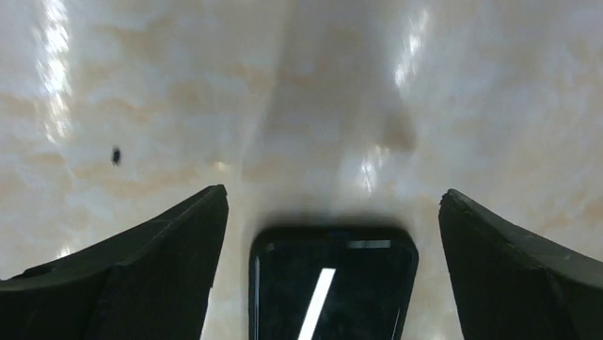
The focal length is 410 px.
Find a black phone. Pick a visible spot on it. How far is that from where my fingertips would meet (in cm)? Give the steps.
Where the fingertips would meet: pixel (329, 200), depth ≈ 14.9 cm
Black phone: pixel (329, 274), depth ≈ 18.2 cm
Forward = object depth - fingertip depth = 18.2 - 14.9 = 3.3 cm
Right of the fingertips ≈ 0.0 cm
Down from the fingertips ≈ 3.8 cm
Total distance = sqrt(forward^2 + right^2 + down^2) = sqrt(3.3^2 + 0.0^2 + 3.8^2) = 5.0 cm
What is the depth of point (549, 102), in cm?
16.6
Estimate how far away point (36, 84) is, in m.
0.143
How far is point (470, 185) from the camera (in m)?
0.180
